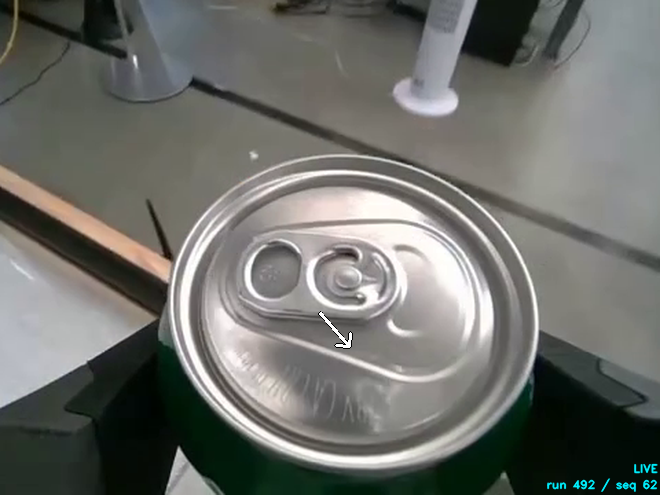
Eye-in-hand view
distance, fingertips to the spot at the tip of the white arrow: 39mm.
